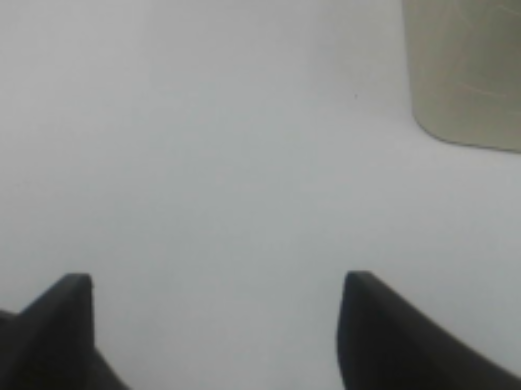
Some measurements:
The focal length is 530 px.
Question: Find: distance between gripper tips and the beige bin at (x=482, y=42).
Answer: 308 mm

